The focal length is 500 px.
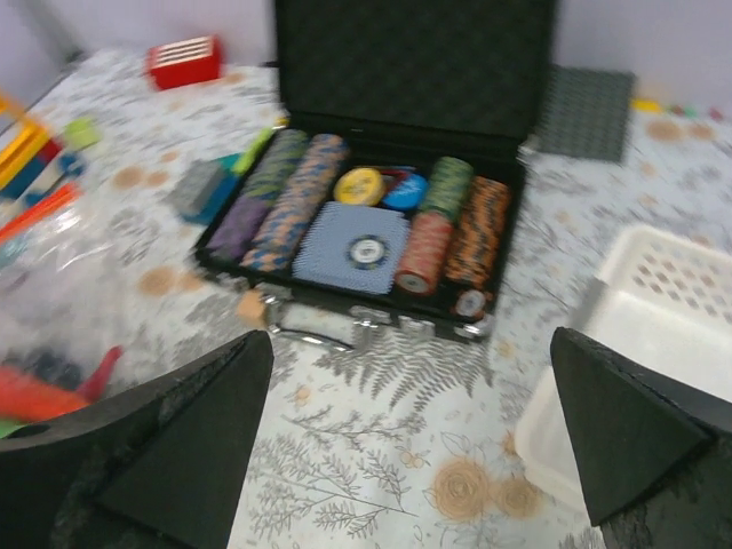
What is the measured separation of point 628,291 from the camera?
0.414 metres

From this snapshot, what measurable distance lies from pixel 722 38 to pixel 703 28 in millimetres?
23

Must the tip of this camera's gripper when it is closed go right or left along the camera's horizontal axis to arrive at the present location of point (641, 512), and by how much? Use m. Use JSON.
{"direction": "right", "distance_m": 0.038}

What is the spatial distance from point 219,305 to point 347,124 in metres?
0.243

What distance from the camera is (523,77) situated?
47.2cm

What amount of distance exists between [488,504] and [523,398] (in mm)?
87

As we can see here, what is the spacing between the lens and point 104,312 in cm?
52.0

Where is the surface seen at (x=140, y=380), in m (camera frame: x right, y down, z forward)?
(-0.204, 0.096, 0.467)

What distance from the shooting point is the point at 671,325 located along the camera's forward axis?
39.7 cm

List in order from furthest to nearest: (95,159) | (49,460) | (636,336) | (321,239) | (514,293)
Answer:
(95,159) > (321,239) > (514,293) > (636,336) > (49,460)

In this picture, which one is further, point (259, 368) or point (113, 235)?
point (113, 235)

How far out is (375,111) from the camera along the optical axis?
1.806 ft

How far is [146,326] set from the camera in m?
0.500

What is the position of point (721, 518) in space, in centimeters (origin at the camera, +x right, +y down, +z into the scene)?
(4.9, 3.4, 6.3)

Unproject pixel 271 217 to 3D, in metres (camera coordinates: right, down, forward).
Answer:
(-0.090, -0.055, 0.491)

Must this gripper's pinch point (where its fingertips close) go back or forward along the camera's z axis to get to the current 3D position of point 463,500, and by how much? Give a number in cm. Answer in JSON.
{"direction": "forward", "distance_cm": 20.9}

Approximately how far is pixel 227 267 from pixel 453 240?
8.33 inches

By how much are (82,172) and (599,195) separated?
62.1cm

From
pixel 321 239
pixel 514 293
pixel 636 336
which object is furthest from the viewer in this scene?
pixel 321 239

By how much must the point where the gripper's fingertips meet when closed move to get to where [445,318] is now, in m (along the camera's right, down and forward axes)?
(0.052, 0.016, 0.255)

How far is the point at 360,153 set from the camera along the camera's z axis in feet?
1.812

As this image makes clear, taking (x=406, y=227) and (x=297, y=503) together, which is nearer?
(x=297, y=503)

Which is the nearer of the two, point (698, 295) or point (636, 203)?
point (698, 295)

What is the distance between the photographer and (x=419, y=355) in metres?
0.430

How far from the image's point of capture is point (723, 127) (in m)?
0.517

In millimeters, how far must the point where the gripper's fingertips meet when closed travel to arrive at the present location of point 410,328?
269

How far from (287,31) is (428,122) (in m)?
0.182
